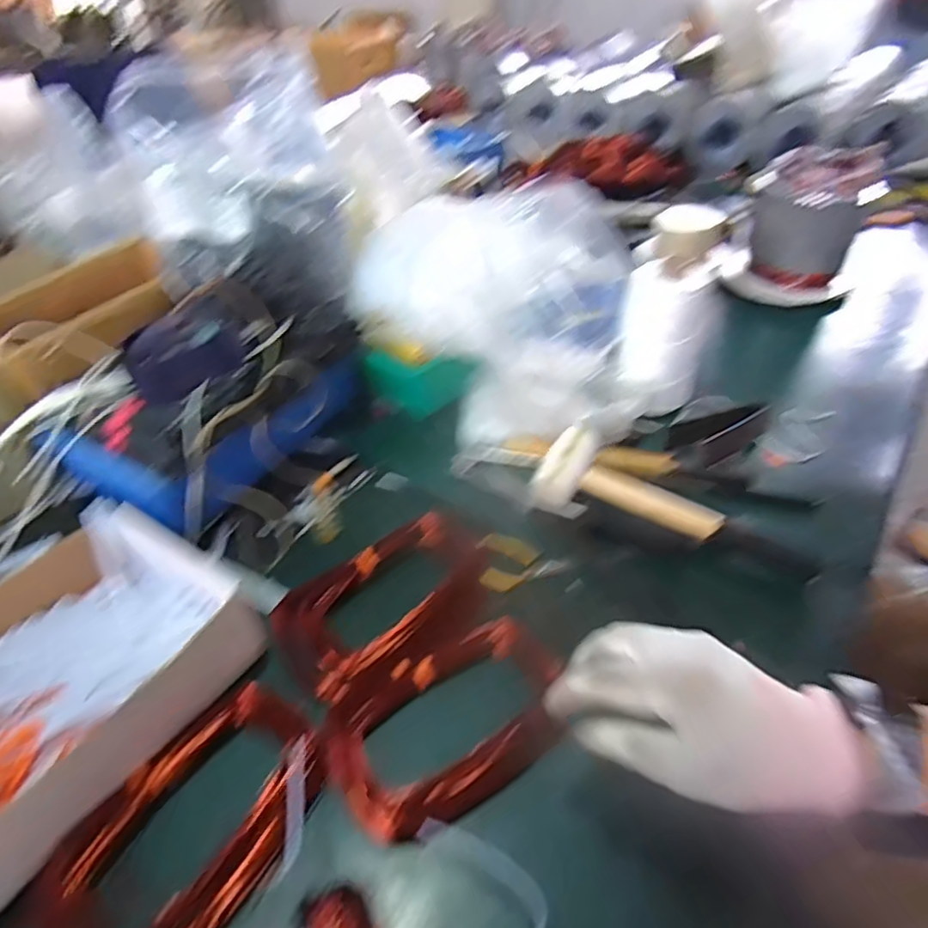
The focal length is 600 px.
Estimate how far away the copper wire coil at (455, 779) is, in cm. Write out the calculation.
Edge pixels: (342, 797), (559, 663)
Actual size: about 19.2 cm
Size in pixels = sqrt((559 - 342)^2 + (797 - 663)^2) = 255 px
Depth = focal length * actual size / size in pixels = 600 * 19.2 / 255 = 45.2 cm
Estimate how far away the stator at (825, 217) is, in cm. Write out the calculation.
Edge pixels: (816, 145), (816, 288)
Actual size: about 22.3 cm
Size in pixels = 288 - 145 = 143 px
Depth = focal length * actual size / size in pixels = 600 * 22.3 / 143 = 93.6 cm
